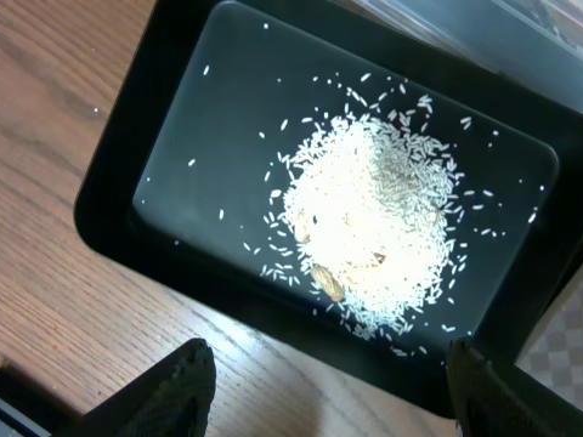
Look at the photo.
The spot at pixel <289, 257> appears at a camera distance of 26.5 cm.
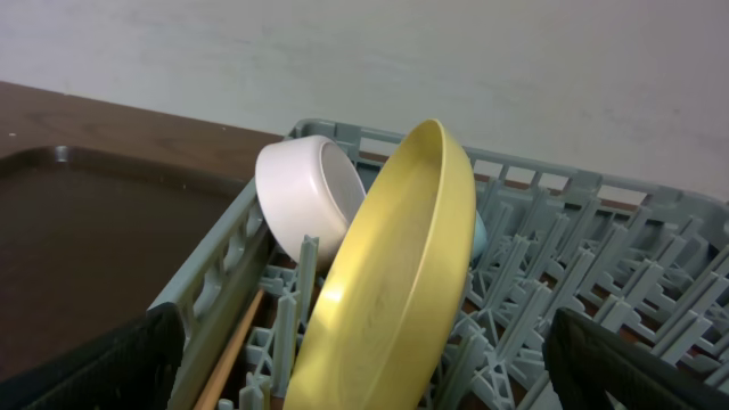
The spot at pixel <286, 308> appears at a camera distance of 20.4 cm.
